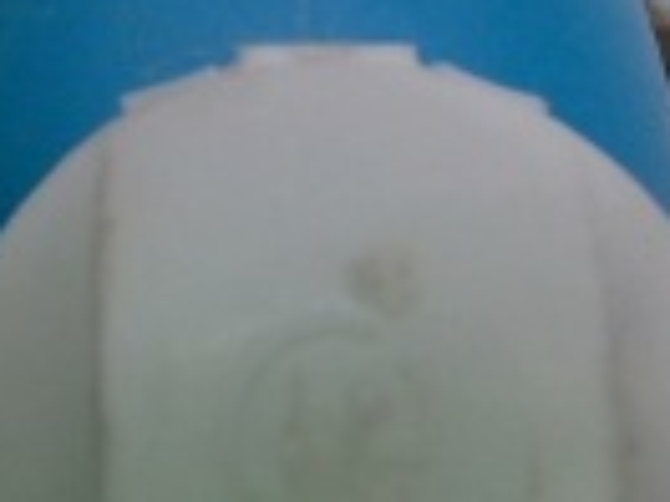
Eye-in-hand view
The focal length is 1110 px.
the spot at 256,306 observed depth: 0.057 m
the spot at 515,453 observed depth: 0.058 m
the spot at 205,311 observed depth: 0.057 m
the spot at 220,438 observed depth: 0.055 m
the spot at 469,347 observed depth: 0.058 m
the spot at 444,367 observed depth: 0.057 m
